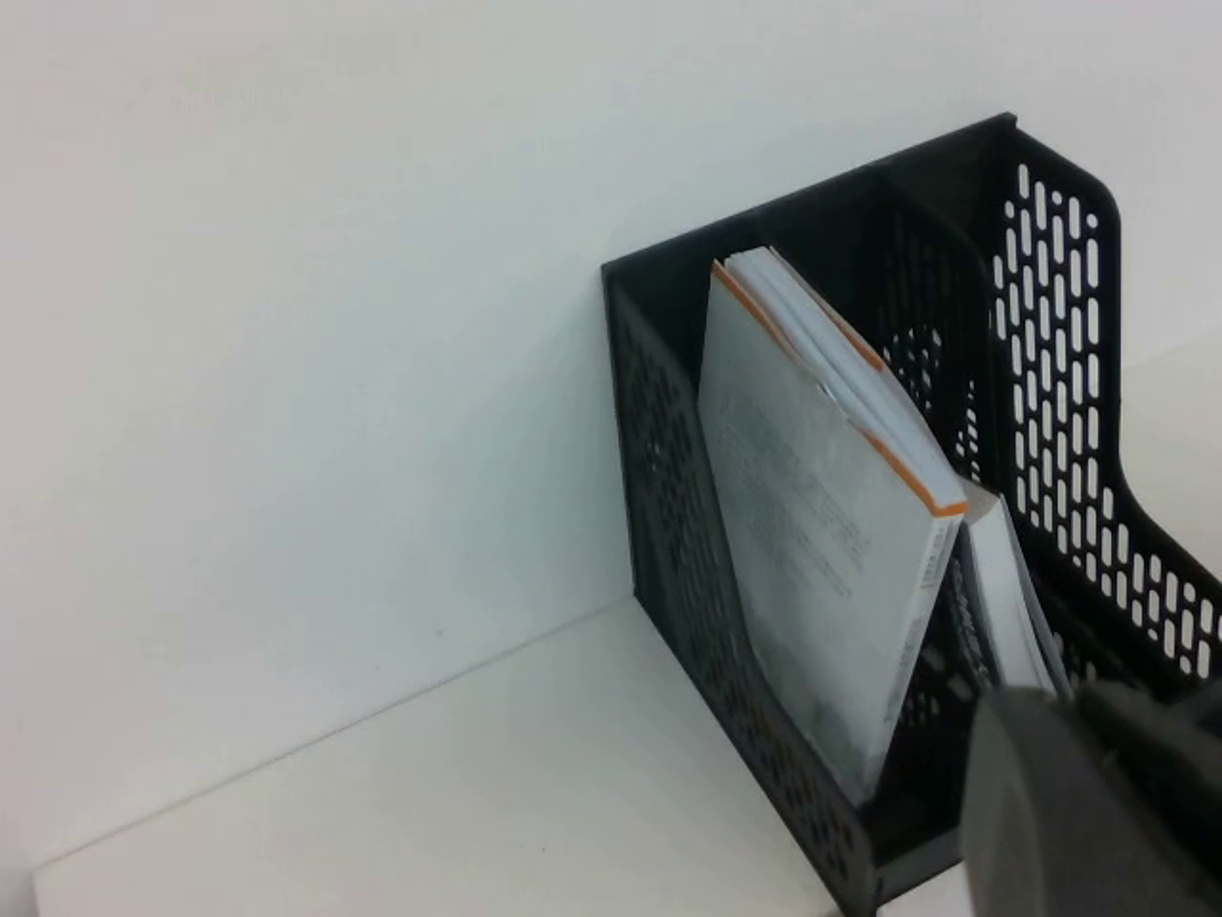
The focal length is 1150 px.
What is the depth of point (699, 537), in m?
0.597
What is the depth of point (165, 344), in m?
0.502
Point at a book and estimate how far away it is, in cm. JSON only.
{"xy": [842, 501], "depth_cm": 52.6}
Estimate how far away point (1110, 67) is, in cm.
67.0
